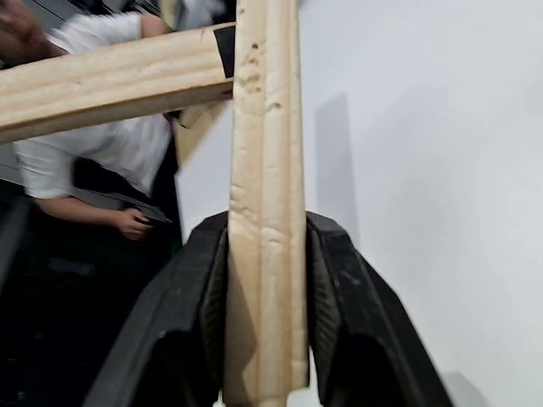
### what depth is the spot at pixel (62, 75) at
Around 11.1 centimetres.

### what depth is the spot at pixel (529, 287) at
Around 11.2 centimetres.

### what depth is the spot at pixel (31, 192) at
Around 82.4 centimetres.

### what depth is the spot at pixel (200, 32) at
Around 11.5 centimetres.

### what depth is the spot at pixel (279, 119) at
Around 8.3 centimetres.

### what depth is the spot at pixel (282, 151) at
Around 7.9 centimetres.

